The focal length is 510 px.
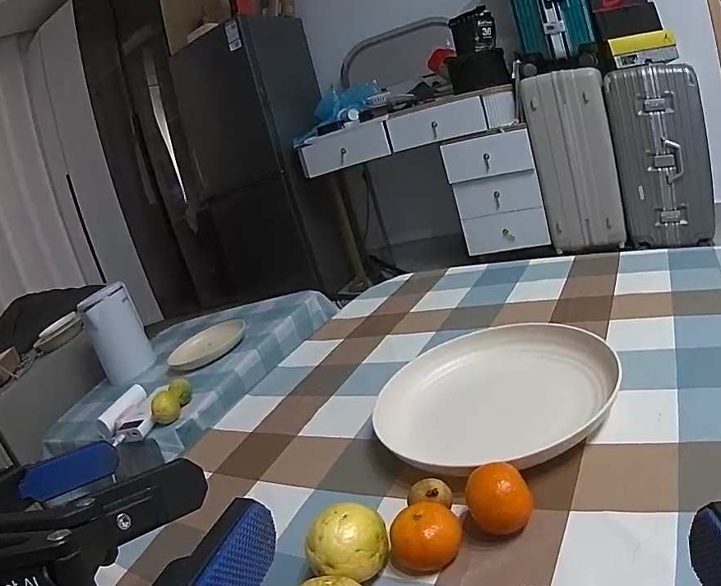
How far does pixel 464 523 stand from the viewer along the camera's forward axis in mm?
286

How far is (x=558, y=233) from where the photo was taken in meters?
1.89

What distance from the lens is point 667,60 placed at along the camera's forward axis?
1.53 meters

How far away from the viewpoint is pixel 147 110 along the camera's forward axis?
2606 mm

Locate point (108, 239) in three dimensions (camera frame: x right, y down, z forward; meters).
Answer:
(-1.769, -0.413, 3.184)

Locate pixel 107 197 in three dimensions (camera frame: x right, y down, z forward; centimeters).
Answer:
(-170.6, -67.0, 301.9)

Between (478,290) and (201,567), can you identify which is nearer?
(201,567)

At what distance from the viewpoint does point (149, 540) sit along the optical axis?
380 millimetres

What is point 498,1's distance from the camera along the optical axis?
6.730 ft

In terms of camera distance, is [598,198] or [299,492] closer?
[299,492]

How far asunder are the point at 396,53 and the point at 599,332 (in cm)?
226.1

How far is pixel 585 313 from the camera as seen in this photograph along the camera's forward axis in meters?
0.50

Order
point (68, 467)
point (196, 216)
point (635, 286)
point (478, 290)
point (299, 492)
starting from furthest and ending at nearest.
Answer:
1. point (196, 216)
2. point (478, 290)
3. point (635, 286)
4. point (299, 492)
5. point (68, 467)

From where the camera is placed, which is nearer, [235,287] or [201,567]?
[201,567]

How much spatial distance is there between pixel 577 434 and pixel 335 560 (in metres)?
0.17

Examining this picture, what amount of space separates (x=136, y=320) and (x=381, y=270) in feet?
4.95

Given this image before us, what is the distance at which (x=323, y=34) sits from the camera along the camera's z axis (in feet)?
8.13

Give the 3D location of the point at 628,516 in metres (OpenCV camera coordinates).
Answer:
(0.150, 0.127, 0.238)

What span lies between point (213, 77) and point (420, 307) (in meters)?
2.09

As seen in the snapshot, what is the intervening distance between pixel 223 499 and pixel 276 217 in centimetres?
209.9

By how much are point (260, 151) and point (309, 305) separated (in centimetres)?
134.2

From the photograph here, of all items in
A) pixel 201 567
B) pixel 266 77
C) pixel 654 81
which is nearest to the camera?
pixel 201 567

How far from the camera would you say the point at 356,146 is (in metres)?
2.09
